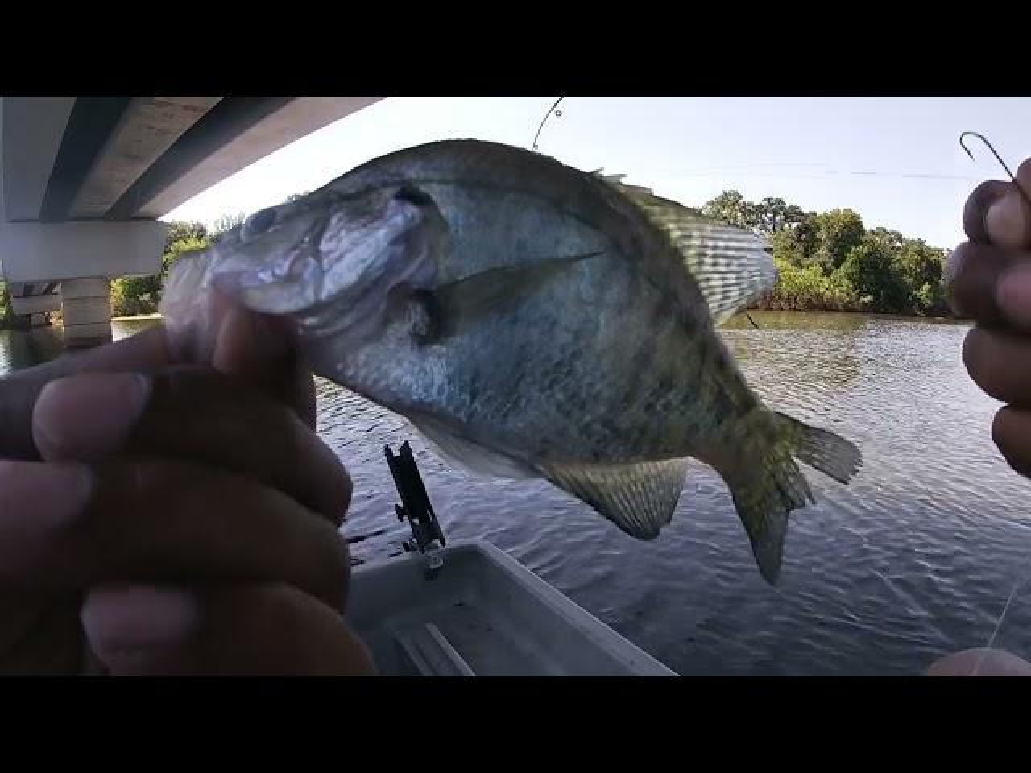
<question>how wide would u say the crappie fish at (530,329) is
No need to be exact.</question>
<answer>4 inches</answer>
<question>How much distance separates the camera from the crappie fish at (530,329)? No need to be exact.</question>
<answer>14 inches</answer>
